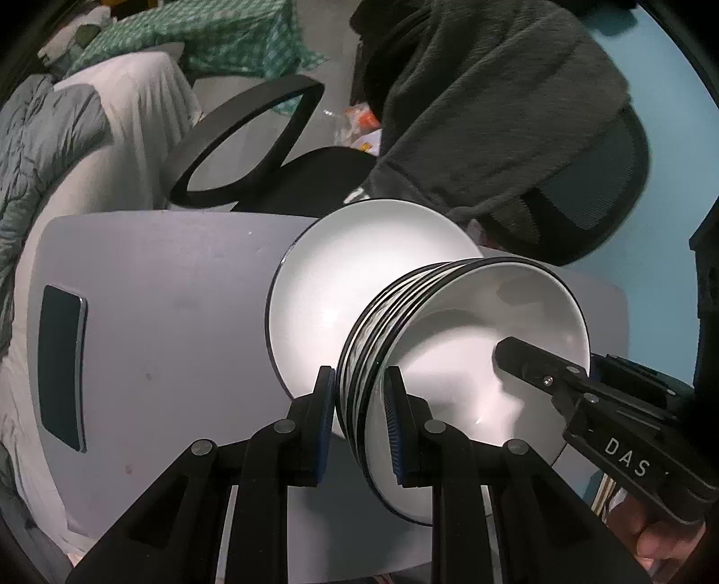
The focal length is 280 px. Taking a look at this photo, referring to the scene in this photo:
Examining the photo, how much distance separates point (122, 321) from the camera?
0.539ft

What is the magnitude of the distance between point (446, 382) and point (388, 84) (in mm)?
402

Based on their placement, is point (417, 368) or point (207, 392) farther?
point (207, 392)

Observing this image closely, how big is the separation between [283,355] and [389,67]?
39.0cm

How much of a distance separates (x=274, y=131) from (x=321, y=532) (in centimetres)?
116.9

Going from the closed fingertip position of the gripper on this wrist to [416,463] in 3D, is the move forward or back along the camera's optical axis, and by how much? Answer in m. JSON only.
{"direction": "back", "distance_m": 0.066}

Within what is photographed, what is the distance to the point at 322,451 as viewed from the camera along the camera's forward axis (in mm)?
74

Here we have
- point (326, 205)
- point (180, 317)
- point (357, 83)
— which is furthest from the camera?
point (357, 83)

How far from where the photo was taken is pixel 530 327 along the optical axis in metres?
0.114

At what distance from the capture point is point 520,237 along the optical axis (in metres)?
0.410

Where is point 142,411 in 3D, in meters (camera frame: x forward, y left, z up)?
(0.161, 0.177, -0.089)

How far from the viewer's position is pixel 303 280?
157 millimetres

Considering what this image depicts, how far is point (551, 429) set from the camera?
9.9cm

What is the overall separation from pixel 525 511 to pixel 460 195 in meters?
0.451

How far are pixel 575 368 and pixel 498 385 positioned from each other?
0.047 meters

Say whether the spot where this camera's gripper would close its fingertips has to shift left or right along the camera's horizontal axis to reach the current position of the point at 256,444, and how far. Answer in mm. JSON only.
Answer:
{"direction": "left", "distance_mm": 29}

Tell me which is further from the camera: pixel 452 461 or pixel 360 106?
pixel 360 106

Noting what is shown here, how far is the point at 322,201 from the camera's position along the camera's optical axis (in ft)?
1.430

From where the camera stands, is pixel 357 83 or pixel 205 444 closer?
pixel 205 444

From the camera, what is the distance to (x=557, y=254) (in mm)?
346

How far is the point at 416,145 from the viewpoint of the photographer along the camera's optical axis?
1.249 ft

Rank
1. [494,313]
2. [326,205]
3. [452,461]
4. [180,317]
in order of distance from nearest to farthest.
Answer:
[452,461], [494,313], [180,317], [326,205]

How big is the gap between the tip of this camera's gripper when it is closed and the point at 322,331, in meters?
0.038

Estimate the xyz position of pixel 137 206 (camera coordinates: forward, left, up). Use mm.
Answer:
(575, 640, 279)

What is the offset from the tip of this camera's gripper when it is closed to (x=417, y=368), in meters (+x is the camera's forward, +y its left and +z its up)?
(0.001, -0.030, 0.002)

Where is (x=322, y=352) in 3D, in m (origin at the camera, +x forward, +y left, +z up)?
(0.156, 0.020, -0.029)

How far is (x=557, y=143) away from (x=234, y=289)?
41.9cm
